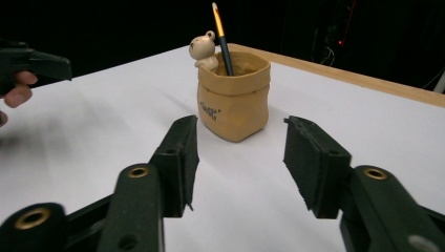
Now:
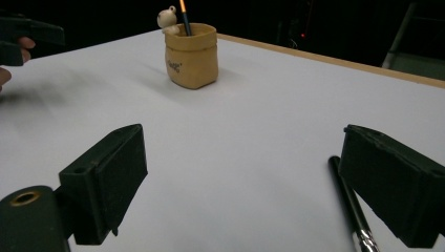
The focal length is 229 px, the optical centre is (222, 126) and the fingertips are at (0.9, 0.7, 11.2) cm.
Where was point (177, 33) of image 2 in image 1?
[215, 67]
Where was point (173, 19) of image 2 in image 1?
[211, 49]
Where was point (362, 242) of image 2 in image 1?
out of view
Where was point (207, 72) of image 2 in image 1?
[254, 122]
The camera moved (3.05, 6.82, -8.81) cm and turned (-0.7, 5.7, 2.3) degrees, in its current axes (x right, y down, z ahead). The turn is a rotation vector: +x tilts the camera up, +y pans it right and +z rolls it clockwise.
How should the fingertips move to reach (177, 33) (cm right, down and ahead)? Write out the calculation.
Same point in image 1: (215, 67)
Lens distortion: small
Without the rotation = (215, 67) rotated by (0.7, -5.7, -2.3) degrees = (190, 64)
Shift in y = 64 − 33 = 31 px
Pixels from centre = 64 − 126 = -62 px
Depth = (focal length × move down − pixels from centre × move ahead) ÷ shift = (229 × 6.82 − (-62) × (-8.81)) ÷ 31 = (1561.78 − 546.22) ÷ 31 = 1015.56 ÷ 31 = 32.8 cm
Right of the camera = (x − centre x) × depth ÷ focal length = (177 − 222) × 32.8 ÷ 229 = -6.4 cm
Down from the camera = (y − centre y) × depth ÷ focal length = (33 − 126) × 32.8 ÷ 229 = -13.3 cm
From the fingertips = (right, down, depth) − fingertips = (-6.4, -13.3, 32.8) − (0.9, 0.7, 11.2) = (-7.3, -14.0, 21.6) cm
Is that point where the fingertips would close? no
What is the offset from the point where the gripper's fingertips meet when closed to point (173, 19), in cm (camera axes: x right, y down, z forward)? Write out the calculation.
Same point in image 1: (211, 49)
Lens distortion: small
Without the rotation = (211, 49) rotated by (0.7, -5.7, -2.3) degrees = (185, 46)
Shift in y = 46 − 19 = 27 px
Pixels from centre = 46 − 126 = -80 px
Depth = (focal length × move down − pixels from centre × move ahead) ÷ shift = (229 × 6.82 − (-80) × (-8.81)) ÷ 27 = (1561.78 − 704.8) ÷ 27 = 856.98 ÷ 27 = 31.7 cm
Right of the camera = (x − centre x) × depth ÷ focal length = (173 − 222) × 31.7 ÷ 229 = -6.8 cm
Down from the camera = (y − centre y) × depth ÷ focal length = (19 − 126) × 31.7 ÷ 229 = -14.8 cm
From the fingertips = (right, down, depth) − fingertips = (-6.8, -14.8, 31.7) − (0.9, 0.7, 11.2) = (-7.7, -15.5, 20.5) cm
Is that point where the fingertips would close? no
